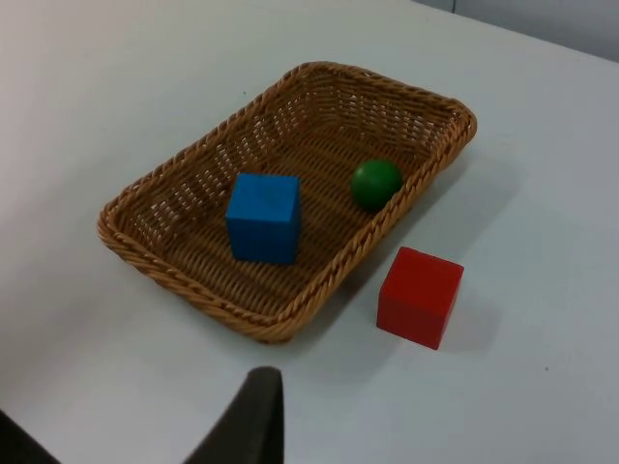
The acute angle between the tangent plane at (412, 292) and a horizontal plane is 3 degrees.
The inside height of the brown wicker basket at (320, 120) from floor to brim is 5 cm.
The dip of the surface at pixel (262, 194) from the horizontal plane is 1 degree.
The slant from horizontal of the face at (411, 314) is 88 degrees.
